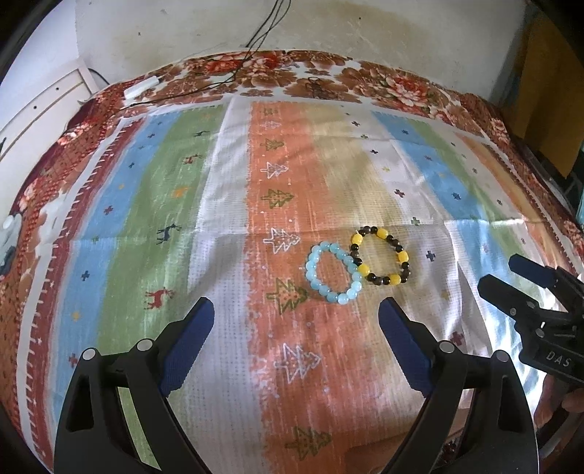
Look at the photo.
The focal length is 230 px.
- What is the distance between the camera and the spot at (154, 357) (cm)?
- 6.2 centimeters.
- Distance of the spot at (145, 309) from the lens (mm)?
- 189 millimeters.
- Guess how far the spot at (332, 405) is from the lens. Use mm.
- 159 millimeters.
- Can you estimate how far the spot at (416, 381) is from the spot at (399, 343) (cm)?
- 2.1 centimeters.
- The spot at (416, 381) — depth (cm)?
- 6.4 centimeters.
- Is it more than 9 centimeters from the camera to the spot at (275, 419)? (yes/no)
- Yes.
